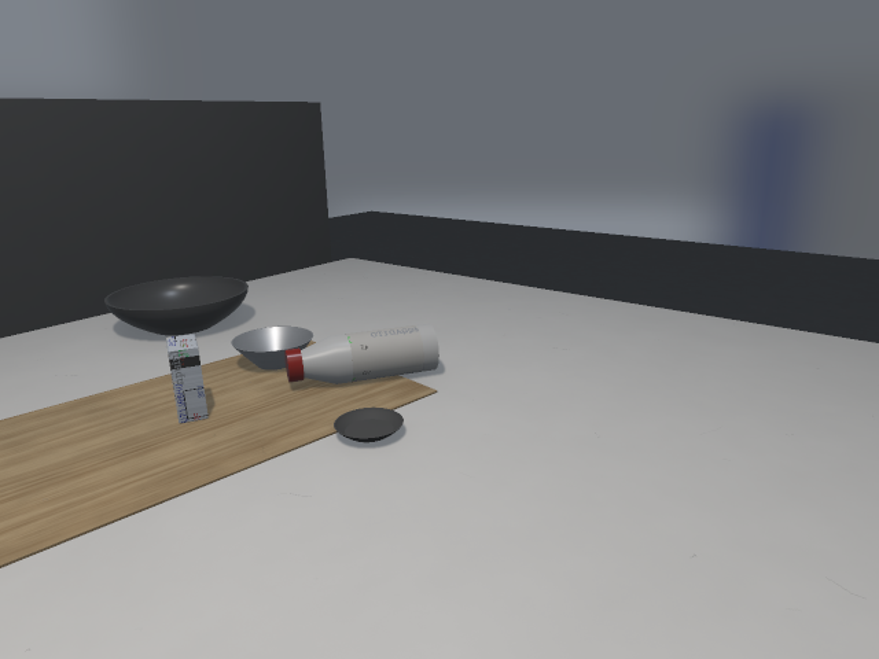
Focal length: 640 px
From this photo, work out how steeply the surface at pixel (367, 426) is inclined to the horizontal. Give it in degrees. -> 1 deg
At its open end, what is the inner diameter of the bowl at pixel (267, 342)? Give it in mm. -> 78 millimetres
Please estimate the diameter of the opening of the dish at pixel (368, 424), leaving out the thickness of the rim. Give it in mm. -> 53 millimetres
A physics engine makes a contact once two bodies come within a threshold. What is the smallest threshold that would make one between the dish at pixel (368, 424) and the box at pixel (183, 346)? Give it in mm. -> 113 millimetres
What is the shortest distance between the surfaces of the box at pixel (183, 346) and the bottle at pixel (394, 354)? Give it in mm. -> 73 millimetres
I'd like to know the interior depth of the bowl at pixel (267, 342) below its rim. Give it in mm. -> 21 millimetres
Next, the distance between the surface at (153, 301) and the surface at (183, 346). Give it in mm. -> 350 millimetres
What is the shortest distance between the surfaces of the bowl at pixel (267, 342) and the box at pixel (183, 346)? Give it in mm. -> 60 millimetres
